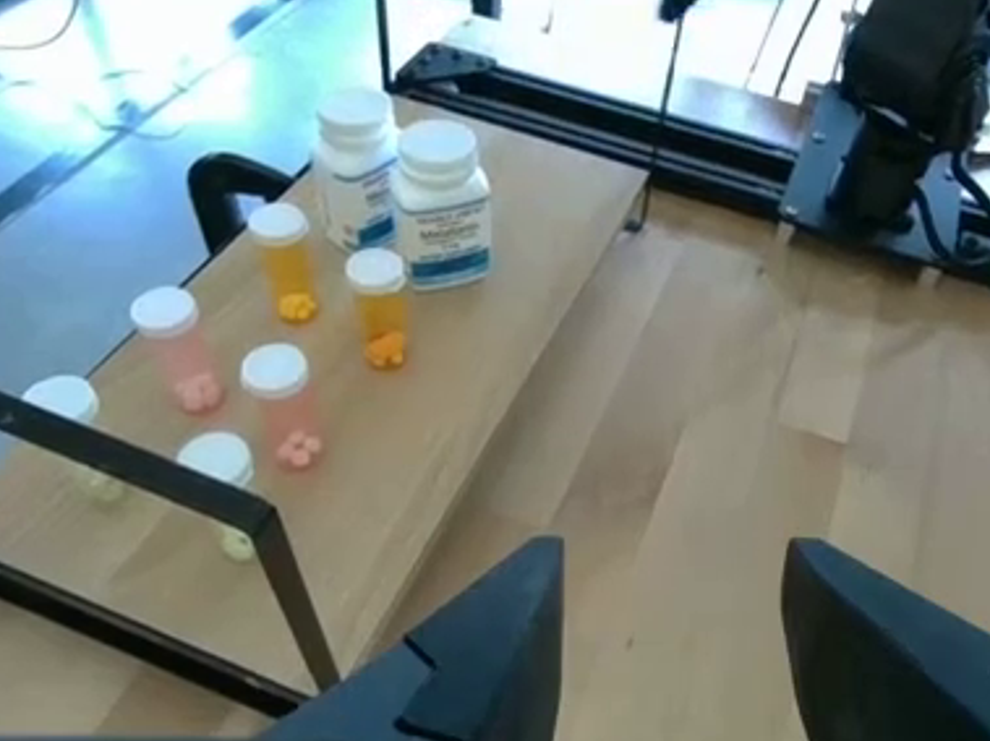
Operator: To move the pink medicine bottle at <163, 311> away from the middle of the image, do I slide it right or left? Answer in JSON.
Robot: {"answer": "left"}
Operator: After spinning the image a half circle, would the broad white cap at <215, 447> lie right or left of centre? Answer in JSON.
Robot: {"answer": "right"}
